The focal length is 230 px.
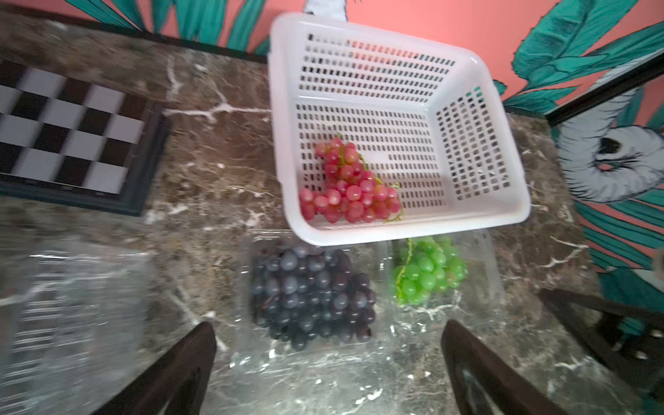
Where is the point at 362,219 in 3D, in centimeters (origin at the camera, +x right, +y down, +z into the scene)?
(4.6, 2.1, 29.7)

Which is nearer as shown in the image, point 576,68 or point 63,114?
point 63,114

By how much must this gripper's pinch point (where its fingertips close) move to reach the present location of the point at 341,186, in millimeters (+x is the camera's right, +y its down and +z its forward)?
(19, -68, 201)

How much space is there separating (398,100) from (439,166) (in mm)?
136

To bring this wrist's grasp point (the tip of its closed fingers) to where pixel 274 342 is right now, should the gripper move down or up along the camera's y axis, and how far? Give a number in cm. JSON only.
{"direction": "down", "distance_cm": 11.0}

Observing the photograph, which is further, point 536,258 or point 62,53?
point 536,258

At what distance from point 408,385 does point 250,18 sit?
0.541 metres

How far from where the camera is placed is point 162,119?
0.279 meters

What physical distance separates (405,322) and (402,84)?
358 millimetres

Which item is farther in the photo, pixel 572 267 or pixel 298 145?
pixel 572 267

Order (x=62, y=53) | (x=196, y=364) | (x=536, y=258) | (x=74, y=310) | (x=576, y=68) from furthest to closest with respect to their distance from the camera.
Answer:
(x=576, y=68), (x=536, y=258), (x=62, y=53), (x=74, y=310), (x=196, y=364)

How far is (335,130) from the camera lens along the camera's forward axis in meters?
0.381

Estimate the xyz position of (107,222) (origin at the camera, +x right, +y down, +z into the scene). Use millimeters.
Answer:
(-246, 23, 262)

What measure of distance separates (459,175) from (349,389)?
34.9 cm

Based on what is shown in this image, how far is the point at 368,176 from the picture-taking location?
0.309 metres

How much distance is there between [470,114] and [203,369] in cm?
46.0

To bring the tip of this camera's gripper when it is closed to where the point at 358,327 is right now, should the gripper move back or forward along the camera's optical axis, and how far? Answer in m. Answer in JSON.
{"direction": "forward", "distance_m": 0.167}

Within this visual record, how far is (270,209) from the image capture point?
12.68 inches

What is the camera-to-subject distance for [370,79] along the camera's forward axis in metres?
0.377

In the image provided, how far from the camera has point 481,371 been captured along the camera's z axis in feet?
0.234

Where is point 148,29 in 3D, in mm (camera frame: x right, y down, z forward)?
(-265, -240, 346)

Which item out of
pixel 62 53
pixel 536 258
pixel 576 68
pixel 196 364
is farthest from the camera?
pixel 576 68

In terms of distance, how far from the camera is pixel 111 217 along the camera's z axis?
0.264 meters

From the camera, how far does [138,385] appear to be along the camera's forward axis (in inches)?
2.54

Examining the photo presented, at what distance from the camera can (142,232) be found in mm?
269

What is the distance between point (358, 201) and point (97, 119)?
300 millimetres

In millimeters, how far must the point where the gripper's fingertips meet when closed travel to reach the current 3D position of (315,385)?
248
